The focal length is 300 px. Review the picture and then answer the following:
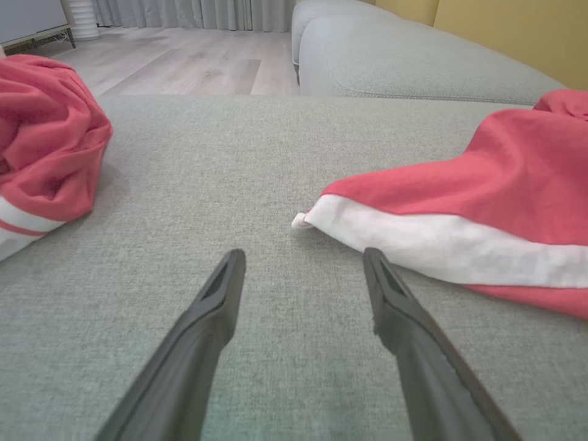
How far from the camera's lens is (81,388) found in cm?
11.1

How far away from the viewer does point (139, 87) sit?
1.574 m

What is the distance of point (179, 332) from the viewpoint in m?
0.069

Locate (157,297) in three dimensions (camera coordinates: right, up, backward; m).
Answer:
(-0.063, -0.036, -0.139)

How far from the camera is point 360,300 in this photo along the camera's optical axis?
139 mm

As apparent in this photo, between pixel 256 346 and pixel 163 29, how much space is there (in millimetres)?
3738

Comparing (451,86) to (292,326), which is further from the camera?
(451,86)

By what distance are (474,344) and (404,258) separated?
4.7cm

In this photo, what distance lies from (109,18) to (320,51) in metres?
3.368

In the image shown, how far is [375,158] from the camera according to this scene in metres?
0.230

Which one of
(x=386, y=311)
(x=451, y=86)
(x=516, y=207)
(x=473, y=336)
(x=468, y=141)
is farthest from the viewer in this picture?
(x=451, y=86)

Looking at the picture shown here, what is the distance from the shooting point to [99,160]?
213mm

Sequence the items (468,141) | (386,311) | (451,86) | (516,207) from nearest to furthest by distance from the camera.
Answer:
(386,311) → (516,207) → (468,141) → (451,86)

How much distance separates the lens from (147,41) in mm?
2533

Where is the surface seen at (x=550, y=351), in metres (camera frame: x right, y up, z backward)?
(0.113, -0.058, -0.122)

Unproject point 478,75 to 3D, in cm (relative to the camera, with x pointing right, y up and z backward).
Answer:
(37.5, 29.7, -60.1)

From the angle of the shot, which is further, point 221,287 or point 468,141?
point 468,141

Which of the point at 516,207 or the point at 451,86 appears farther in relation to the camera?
the point at 451,86

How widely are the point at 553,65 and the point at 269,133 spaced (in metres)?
0.875

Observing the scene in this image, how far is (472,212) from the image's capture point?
0.493ft

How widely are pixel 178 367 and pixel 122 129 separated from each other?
0.896ft

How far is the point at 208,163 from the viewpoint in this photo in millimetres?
224

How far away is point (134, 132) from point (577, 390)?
335 mm
